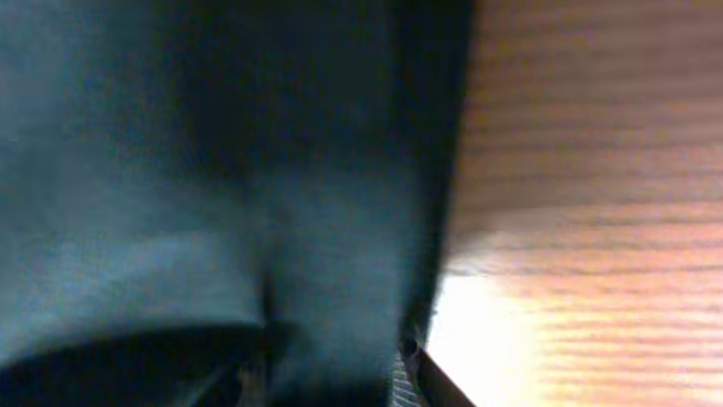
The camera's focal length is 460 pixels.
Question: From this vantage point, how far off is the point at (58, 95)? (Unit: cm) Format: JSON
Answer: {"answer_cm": 7.2}

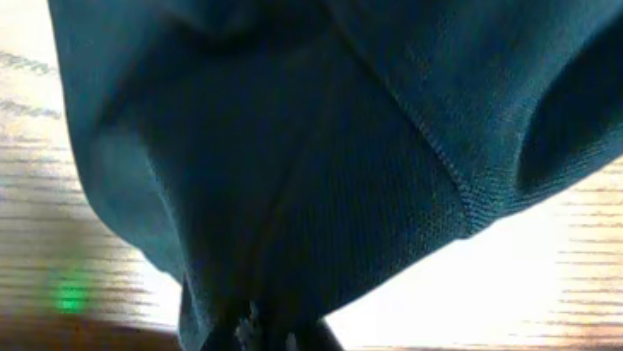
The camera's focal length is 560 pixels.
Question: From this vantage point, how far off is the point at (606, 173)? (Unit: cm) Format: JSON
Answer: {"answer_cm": 23.3}

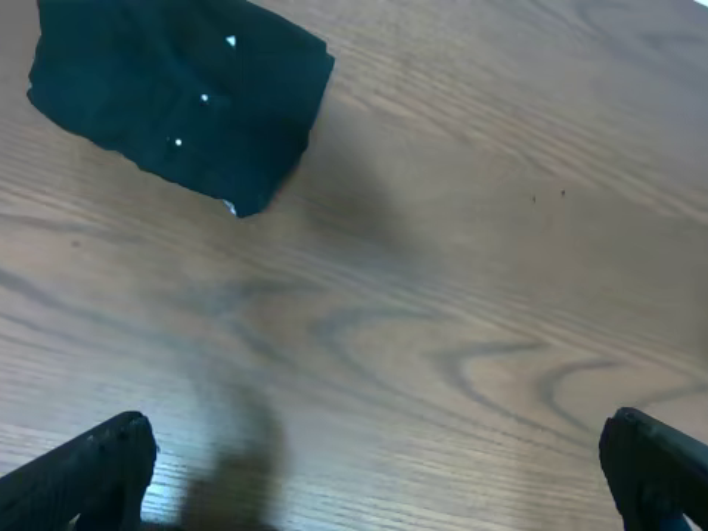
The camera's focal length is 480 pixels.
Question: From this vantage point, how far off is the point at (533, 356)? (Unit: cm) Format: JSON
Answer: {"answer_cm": 43.1}

